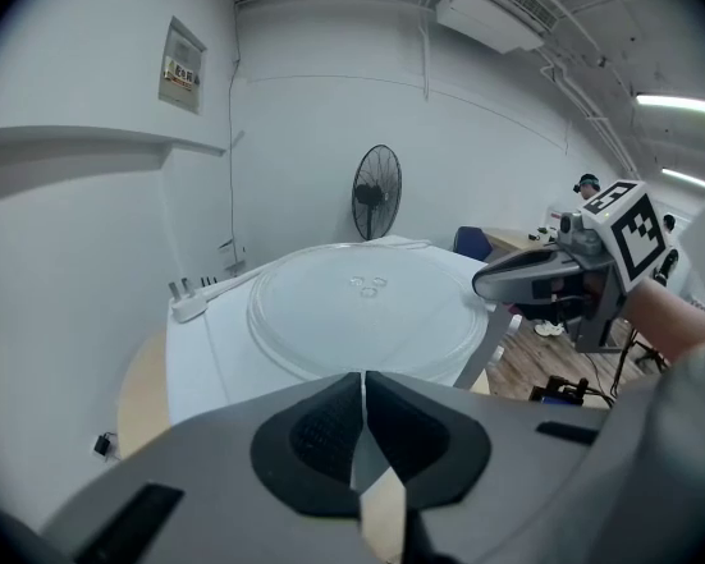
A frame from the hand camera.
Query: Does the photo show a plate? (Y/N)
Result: Y
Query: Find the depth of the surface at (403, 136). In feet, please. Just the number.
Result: 4.9
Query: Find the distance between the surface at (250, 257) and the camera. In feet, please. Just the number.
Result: 5.9
